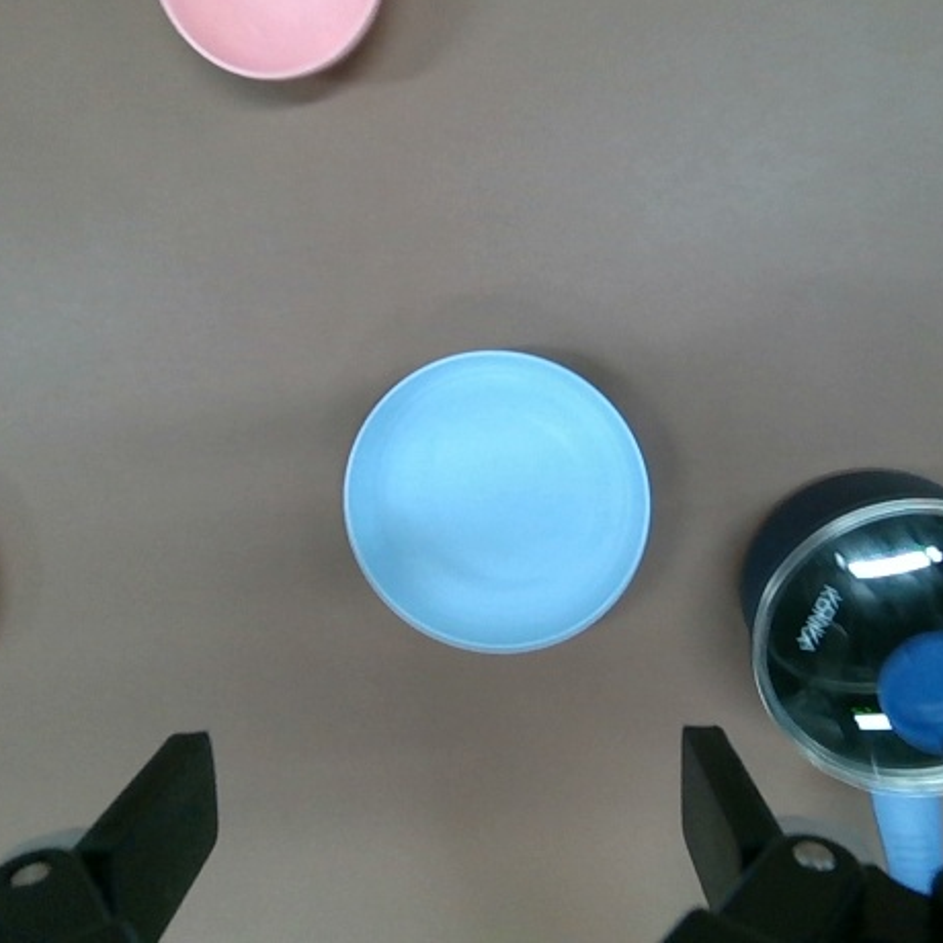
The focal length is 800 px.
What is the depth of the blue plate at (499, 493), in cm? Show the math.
Real size ≈ 19.9 cm
Edges: (345, 502), (648, 502)
Size in pixels = 648 - 345 = 303 px
Distance from the camera = focal length * real size / size in pixels = 800 * 19.9 / 303 = 52.5 cm
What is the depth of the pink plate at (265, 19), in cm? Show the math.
Real size ≈ 11.9 cm
Edges: (171, 19), (372, 19)
Size in pixels = 372 - 171 = 201 px
Distance from the camera = focal length * real size / size in pixels = 800 * 11.9 / 201 = 47.4 cm
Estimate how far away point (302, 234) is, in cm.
52.0
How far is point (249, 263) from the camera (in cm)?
53.0
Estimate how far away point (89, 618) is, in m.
0.600
